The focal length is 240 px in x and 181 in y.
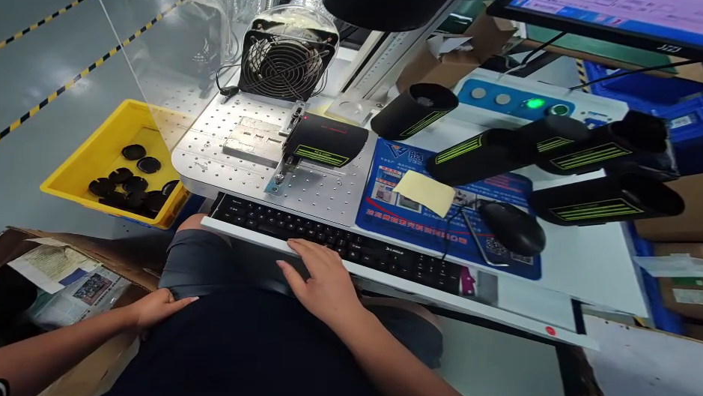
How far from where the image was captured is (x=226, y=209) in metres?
0.397

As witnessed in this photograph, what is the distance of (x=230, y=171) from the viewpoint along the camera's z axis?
37.1 centimetres

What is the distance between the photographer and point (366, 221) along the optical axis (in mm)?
463

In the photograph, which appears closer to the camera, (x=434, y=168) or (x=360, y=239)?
(x=360, y=239)

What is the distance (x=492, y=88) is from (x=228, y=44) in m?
0.581

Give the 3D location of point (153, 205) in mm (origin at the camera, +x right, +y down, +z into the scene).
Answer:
(-579, 40, 580)

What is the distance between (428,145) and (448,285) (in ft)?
1.156

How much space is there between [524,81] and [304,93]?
1.571ft

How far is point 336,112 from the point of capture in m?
0.530

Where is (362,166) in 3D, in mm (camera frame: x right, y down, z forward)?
(18, -79, 503)

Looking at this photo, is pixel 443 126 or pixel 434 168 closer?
pixel 434 168

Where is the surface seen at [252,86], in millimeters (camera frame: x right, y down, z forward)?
(-184, -307, 449)

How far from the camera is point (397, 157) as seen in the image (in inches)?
21.93

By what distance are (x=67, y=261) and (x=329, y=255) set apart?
532 millimetres

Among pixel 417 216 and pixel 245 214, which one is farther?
pixel 417 216

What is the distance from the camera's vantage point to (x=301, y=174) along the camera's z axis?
0.439 m

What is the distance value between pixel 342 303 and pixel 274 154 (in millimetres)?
308

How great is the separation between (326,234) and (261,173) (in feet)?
0.629

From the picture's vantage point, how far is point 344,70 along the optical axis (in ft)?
1.937

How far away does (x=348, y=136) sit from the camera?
375 mm

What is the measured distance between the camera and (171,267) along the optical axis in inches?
17.63
